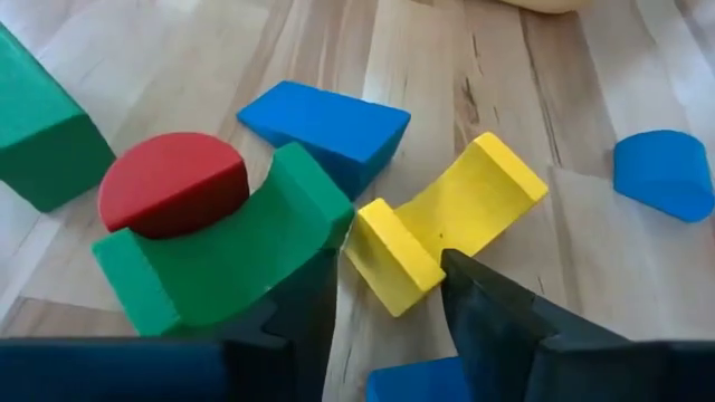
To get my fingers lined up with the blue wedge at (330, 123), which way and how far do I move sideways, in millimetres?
For the blue wedge at (330, 123): 21 mm to the left.
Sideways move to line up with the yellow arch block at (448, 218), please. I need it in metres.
Around 0.018 m to the right.
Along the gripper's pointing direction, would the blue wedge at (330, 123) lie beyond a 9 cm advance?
no
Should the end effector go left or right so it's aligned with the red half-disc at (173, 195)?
Left, judging by the image.
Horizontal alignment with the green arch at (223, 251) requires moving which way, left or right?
Pretty sure it's left.
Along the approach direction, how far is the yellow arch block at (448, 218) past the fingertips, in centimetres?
1.1 cm or so.
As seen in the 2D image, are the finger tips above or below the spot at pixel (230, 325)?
In the 2D image, the finger tips are above the spot at pixel (230, 325).
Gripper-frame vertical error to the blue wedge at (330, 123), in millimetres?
The gripper's vertical error to the blue wedge at (330, 123), expressed in its own frame, is 38 mm up.
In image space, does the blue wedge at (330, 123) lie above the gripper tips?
Yes.
